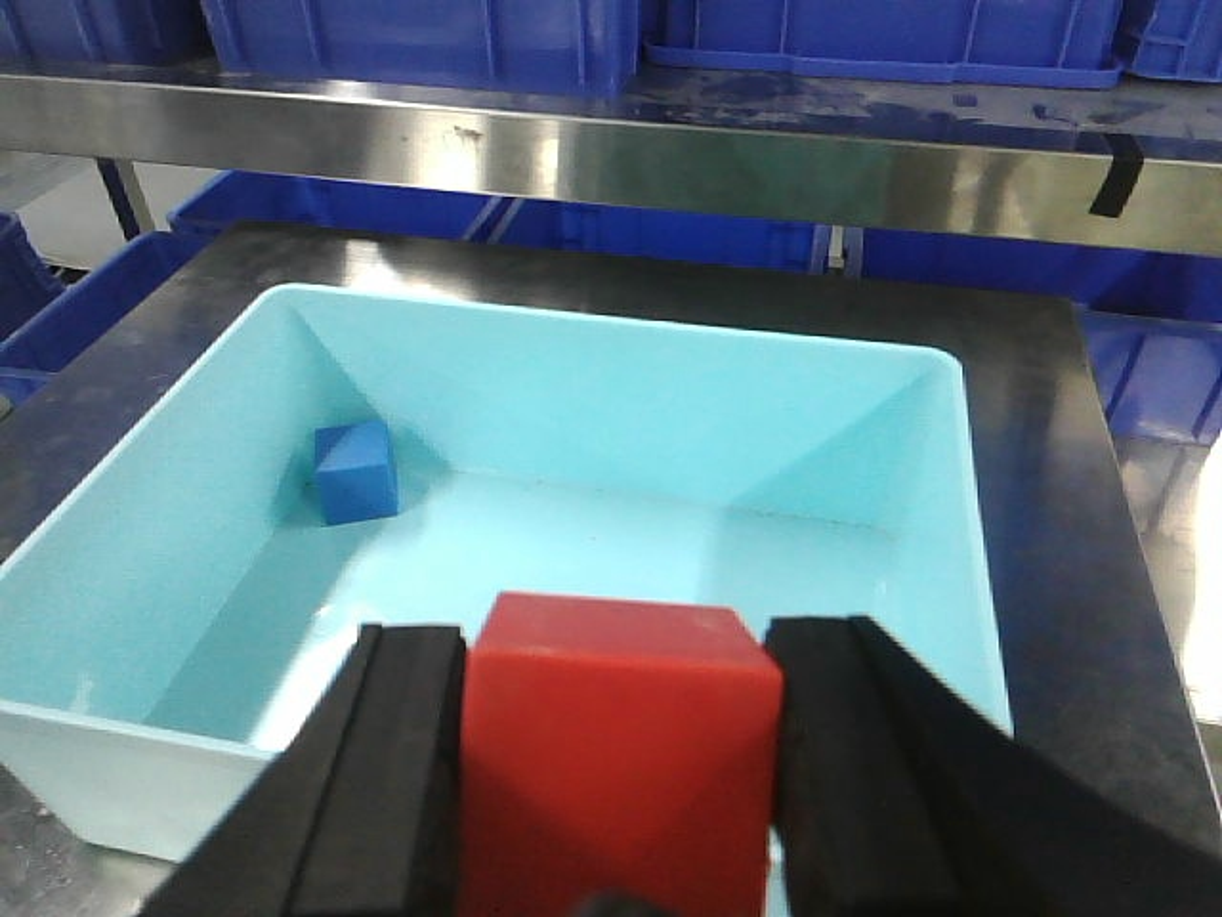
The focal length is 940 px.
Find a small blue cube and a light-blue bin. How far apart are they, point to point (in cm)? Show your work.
Small blue cube: at (358, 472), depth ≈ 44.6 cm
Light-blue bin: at (174, 480), depth ≈ 38.4 cm
Difference across the image ≈ 5.7 cm
Depth difference = 44.6 - 38.4 = 6.2 cm
Straight-line distance = sqrt(difference across the image^2 + depth difference^2) = sqrt(5.7^2 + 6.2^2) = 8.4 cm
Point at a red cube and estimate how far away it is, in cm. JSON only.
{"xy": [621, 747], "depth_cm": 9.8}
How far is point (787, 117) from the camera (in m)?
0.61
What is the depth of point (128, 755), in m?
0.28
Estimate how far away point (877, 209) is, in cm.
59.9
